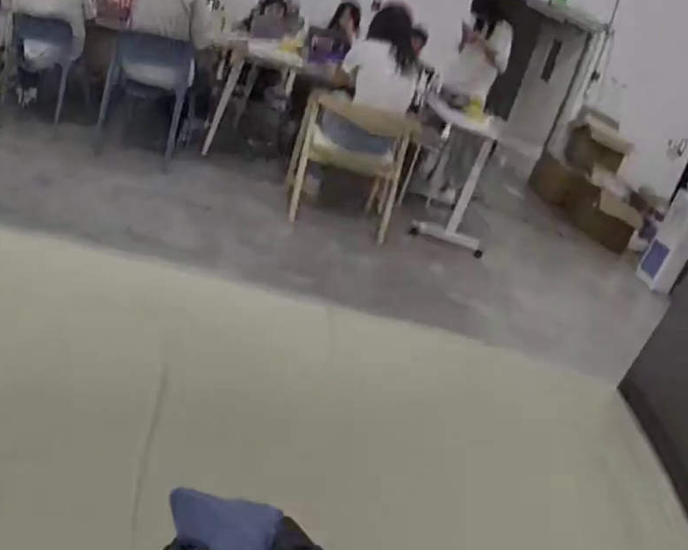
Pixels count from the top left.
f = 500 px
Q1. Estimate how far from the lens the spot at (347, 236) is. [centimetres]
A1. Around 272.9 cm

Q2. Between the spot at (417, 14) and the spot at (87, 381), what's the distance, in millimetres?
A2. Around 5515 mm

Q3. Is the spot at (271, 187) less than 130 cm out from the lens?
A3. No

